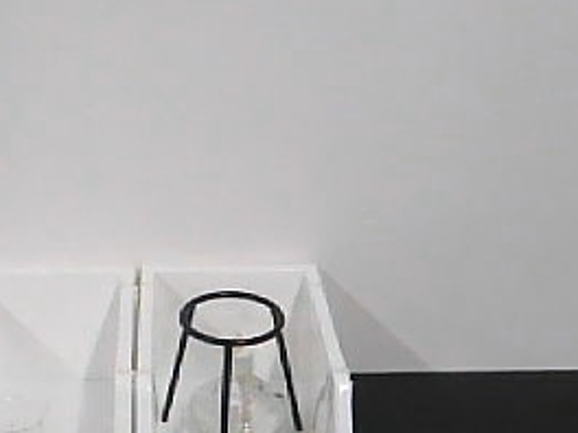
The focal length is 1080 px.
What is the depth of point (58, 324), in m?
0.945
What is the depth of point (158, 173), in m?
0.905
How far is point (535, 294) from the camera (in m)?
0.963
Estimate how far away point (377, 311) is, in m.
0.962
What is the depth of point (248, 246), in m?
0.937
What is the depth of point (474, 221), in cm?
92.3
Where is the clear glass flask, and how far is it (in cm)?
(259, 418), 87.4 cm
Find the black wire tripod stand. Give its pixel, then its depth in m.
(228, 320), 0.945 m
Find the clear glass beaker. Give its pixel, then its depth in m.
(12, 420), 0.902 m
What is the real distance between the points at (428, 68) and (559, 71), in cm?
11.1
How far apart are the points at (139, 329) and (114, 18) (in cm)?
24.7
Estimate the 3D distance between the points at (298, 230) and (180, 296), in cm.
11.7
